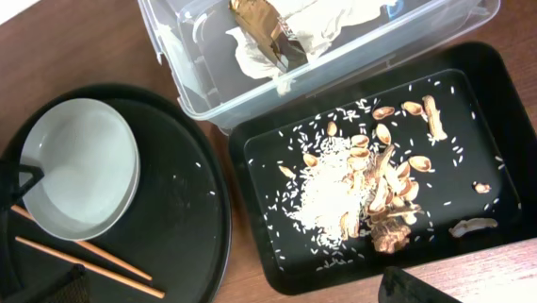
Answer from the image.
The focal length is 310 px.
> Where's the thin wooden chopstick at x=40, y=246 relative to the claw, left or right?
left
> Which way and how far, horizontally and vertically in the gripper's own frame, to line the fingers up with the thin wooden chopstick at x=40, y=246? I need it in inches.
left by 10.8 inches, then down by 8.1 inches
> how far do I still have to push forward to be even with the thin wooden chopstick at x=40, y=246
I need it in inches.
10.6 inches
